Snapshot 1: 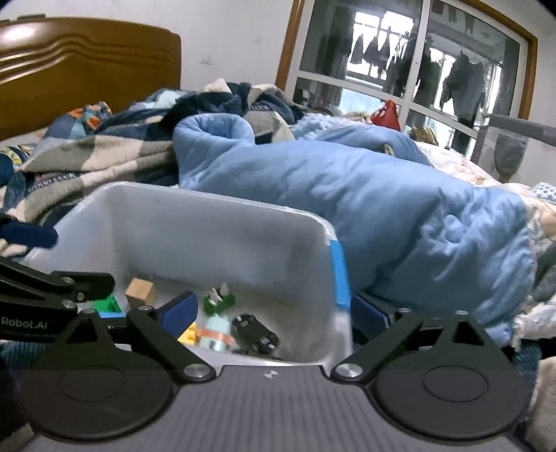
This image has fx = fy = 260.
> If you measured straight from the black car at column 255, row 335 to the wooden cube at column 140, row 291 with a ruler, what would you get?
~14.8 cm
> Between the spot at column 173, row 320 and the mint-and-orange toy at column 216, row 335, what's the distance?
~19.1 cm
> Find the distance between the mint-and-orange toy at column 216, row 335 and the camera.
~27.1 cm
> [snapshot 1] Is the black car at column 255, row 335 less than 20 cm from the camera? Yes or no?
No
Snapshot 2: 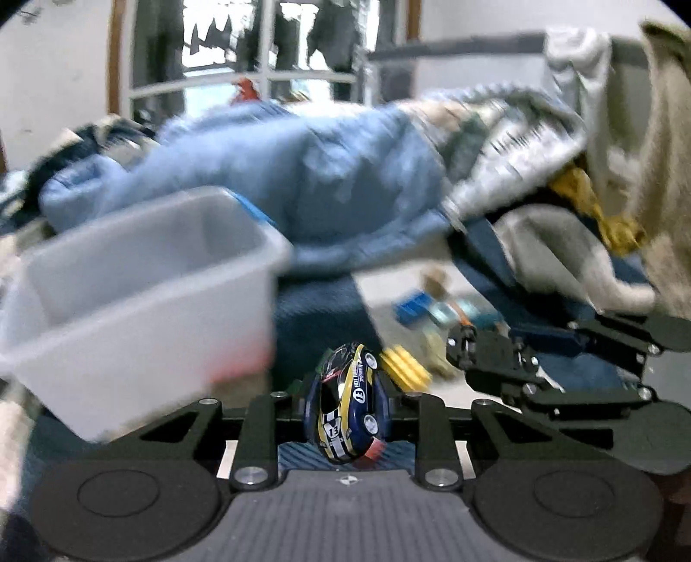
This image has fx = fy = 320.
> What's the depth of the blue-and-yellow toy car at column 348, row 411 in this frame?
~11.8 cm
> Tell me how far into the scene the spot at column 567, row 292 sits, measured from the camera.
~34.7 cm
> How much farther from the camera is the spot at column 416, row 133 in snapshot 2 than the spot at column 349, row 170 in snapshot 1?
17.9 cm
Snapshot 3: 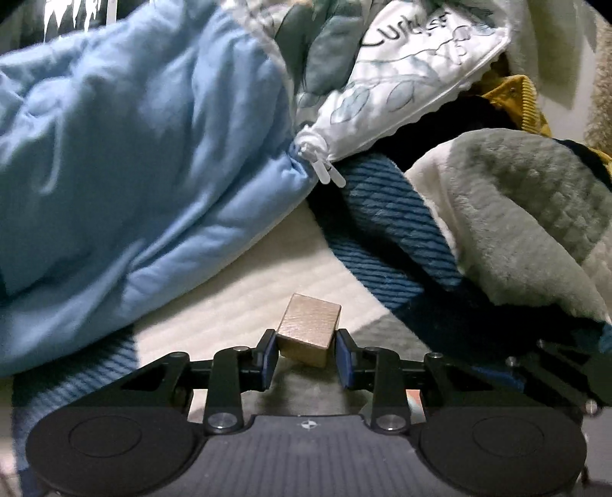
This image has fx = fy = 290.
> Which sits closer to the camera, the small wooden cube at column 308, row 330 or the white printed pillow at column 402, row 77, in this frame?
The small wooden cube
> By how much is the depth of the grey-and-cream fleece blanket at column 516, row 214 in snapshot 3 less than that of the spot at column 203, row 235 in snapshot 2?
19.9 cm
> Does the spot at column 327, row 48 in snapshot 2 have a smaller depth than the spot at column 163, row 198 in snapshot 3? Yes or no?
No
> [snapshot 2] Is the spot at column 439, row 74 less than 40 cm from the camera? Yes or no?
No
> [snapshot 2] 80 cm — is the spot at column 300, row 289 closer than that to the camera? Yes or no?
Yes
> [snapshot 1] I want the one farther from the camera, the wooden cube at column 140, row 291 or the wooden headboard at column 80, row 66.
The wooden headboard
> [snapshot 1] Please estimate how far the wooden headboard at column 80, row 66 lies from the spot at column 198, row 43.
~109.1 cm
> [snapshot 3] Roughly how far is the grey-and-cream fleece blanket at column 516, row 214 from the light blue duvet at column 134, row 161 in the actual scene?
~25.1 cm
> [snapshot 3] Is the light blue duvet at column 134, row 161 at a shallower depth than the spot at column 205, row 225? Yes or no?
Yes
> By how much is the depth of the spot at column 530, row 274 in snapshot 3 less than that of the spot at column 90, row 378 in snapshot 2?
4.9 cm
